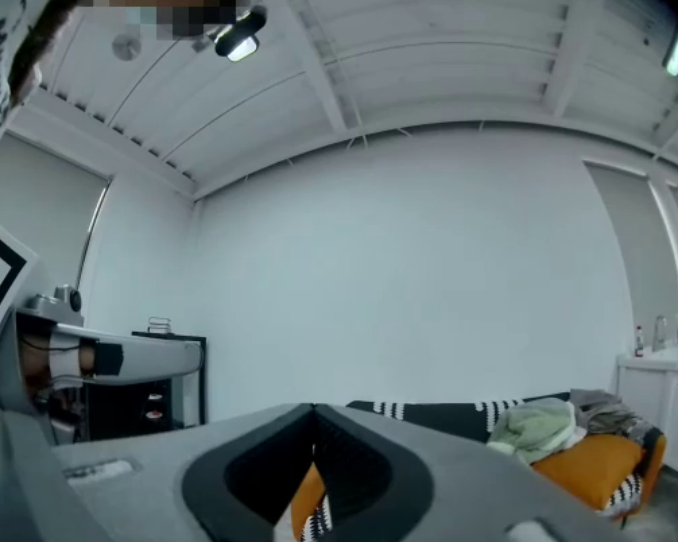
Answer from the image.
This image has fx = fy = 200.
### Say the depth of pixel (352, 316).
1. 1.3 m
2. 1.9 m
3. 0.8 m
1

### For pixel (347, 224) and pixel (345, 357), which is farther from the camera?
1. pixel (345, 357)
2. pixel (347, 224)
2

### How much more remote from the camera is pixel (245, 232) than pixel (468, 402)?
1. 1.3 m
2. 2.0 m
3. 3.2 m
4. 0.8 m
4

